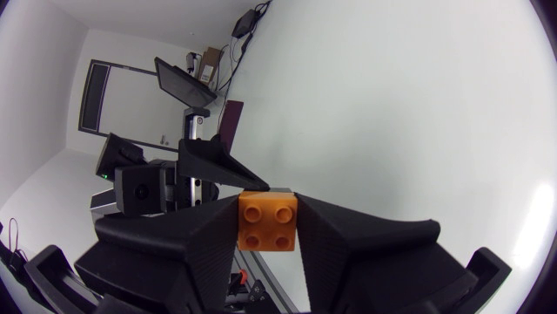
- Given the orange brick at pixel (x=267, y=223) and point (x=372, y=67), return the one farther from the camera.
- point (x=372, y=67)
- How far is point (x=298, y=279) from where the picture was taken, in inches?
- 12.6 in
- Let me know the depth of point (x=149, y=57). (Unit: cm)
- 204.3 cm
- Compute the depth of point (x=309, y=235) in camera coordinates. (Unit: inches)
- 3.0 in
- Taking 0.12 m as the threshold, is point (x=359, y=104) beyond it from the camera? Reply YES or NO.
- YES
